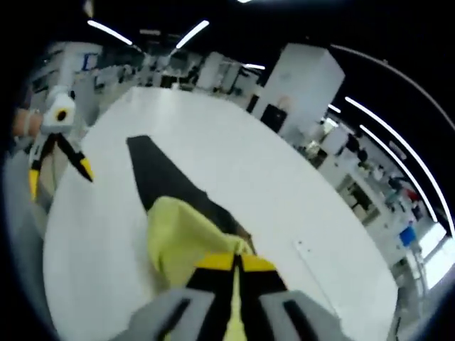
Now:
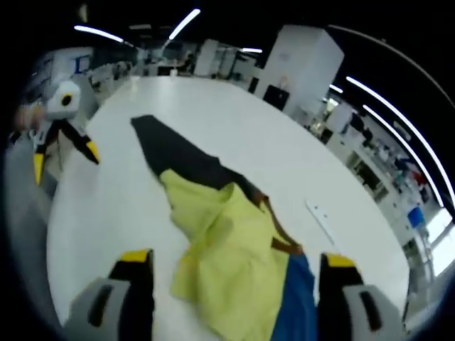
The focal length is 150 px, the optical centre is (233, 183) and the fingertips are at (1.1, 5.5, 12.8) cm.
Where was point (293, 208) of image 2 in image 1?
[277, 245]
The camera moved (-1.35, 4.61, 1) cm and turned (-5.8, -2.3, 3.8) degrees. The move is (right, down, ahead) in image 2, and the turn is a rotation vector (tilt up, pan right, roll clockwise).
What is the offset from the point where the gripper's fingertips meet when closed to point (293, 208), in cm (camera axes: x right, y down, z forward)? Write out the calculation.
Match in image 1: (277, 245)
Lens distortion: too large to triangulate
Depth ≈ 32.1 cm
Right of the camera ≈ 13.8 cm
Down from the camera ≈ 5.8 cm
Offset = (right, down, depth) - fingertips = (13.8, 5.8, 32.1) - (1.1, 5.5, 12.8) = (12.7, 0.3, 19.3) cm
Between the fingers? no
